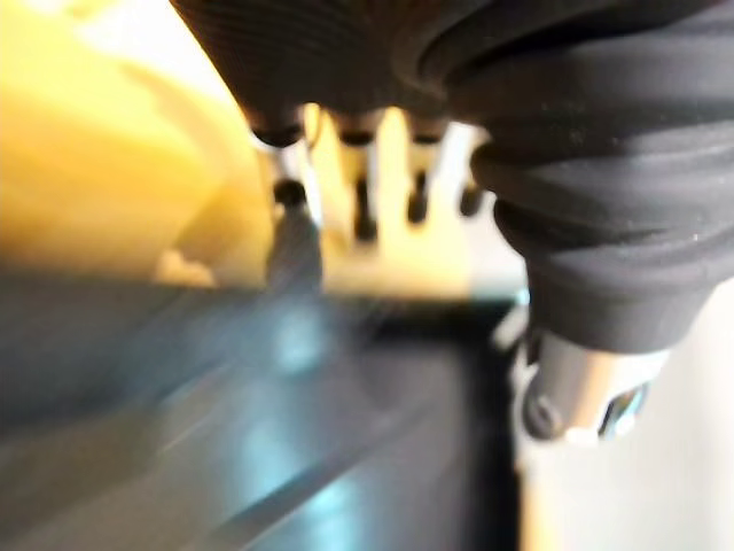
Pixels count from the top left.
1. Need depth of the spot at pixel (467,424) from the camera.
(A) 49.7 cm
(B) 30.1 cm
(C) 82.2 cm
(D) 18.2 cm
(D) 18.2 cm
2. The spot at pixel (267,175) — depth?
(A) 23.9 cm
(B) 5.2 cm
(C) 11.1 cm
(C) 11.1 cm
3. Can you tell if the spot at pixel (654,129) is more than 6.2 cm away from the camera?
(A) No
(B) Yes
(A) No
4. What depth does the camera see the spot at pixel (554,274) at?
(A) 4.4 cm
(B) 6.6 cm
(B) 6.6 cm
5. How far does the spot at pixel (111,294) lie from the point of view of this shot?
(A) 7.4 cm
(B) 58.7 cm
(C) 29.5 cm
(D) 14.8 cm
(D) 14.8 cm
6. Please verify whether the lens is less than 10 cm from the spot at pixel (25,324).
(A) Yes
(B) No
(B) No
